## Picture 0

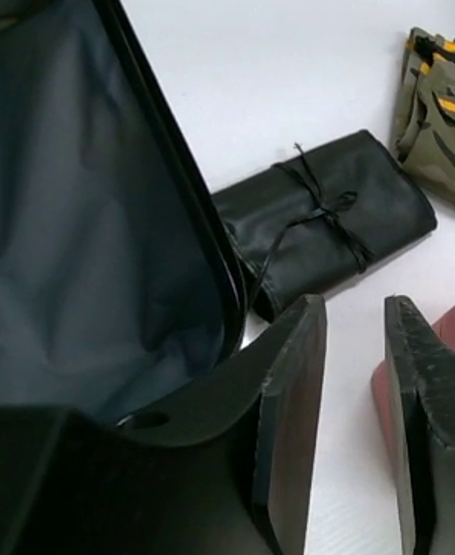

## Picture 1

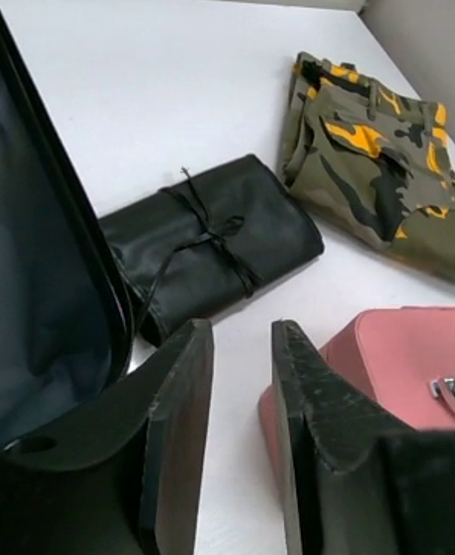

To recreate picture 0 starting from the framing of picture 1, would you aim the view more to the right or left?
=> left
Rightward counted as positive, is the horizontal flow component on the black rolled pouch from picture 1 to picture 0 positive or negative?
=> positive
